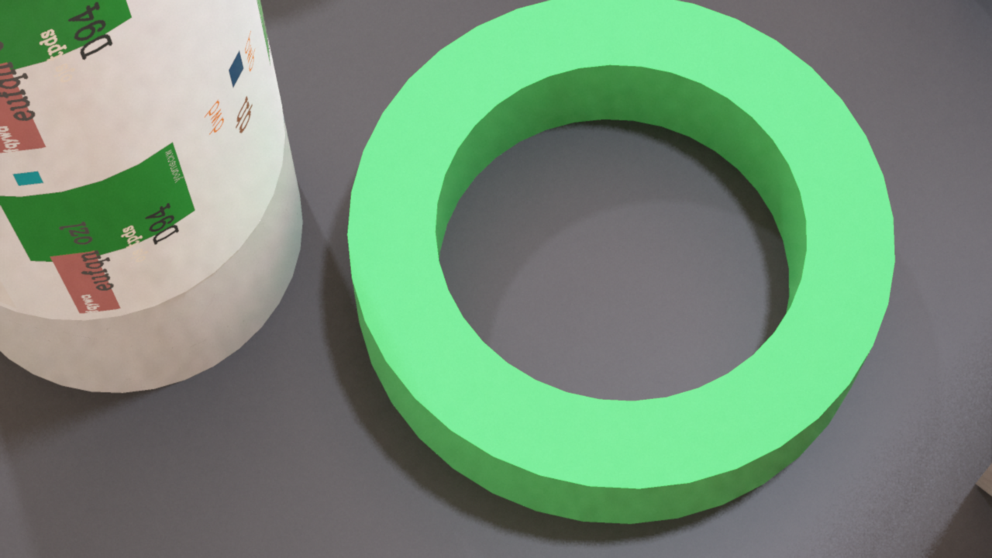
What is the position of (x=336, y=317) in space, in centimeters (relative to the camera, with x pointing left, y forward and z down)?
(3.4, 39.8, 0.8)

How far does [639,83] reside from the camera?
402 millimetres

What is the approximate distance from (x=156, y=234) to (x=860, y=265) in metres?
0.14

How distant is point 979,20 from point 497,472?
0.16 meters

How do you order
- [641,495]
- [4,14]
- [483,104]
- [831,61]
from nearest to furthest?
1. [4,14]
2. [641,495]
3. [483,104]
4. [831,61]

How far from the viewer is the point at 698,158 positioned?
414mm

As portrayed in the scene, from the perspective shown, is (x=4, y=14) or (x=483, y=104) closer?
(x=4, y=14)

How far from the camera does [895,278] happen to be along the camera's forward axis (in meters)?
0.40

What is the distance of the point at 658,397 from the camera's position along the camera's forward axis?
39.1 cm

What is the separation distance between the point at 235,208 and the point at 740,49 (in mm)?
118

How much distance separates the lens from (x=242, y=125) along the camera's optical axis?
1.087ft

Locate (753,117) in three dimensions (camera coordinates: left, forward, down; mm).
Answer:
(-54, 391, -34)

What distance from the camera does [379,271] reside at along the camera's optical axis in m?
0.38

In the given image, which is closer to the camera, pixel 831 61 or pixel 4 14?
pixel 4 14

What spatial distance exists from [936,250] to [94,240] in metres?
0.18

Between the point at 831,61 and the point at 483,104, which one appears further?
the point at 831,61

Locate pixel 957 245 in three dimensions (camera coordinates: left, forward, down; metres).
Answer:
(-0.101, 0.406, -0.007)

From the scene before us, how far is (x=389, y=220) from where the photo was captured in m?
0.38

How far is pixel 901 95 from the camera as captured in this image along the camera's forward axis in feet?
1.38

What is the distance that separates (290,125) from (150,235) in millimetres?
91

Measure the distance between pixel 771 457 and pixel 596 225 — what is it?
7.0cm

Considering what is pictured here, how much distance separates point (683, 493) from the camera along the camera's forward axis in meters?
0.36

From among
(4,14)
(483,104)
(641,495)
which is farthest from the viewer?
(483,104)
